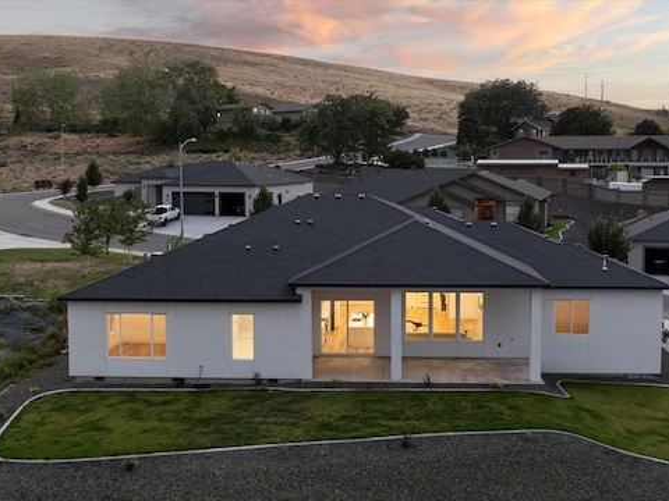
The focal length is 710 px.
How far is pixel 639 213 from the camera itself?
60926 millimetres

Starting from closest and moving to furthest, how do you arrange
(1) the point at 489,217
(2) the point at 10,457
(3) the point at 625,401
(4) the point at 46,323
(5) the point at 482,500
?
(5) the point at 482,500 → (2) the point at 10,457 → (3) the point at 625,401 → (4) the point at 46,323 → (1) the point at 489,217

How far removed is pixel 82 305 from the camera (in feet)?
71.5

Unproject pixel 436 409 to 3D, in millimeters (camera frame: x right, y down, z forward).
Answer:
(2685, 4179, 18554)

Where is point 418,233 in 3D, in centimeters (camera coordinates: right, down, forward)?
(279, -57, 2341)

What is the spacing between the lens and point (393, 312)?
69.3 feet

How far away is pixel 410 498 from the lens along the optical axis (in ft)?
47.2

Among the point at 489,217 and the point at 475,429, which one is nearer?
the point at 475,429

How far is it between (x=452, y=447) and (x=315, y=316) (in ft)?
27.6

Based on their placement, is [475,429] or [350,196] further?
[350,196]

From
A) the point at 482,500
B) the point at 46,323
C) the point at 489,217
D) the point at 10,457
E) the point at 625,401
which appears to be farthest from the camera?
the point at 489,217

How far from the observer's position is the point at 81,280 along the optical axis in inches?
1386

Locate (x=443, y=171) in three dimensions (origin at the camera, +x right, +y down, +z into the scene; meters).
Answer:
(9.01, -6.48, 58.28)

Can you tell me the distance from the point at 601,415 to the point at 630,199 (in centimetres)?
5229

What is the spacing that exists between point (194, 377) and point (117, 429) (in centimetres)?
367

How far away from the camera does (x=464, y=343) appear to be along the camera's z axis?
23376 mm

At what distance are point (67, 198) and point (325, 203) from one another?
5045 centimetres

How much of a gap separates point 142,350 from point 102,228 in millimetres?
15927

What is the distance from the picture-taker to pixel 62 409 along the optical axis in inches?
780

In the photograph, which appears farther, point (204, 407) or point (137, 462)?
point (204, 407)

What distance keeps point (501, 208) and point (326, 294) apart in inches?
1433

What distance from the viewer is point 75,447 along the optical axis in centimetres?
1711

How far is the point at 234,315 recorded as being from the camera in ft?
70.3
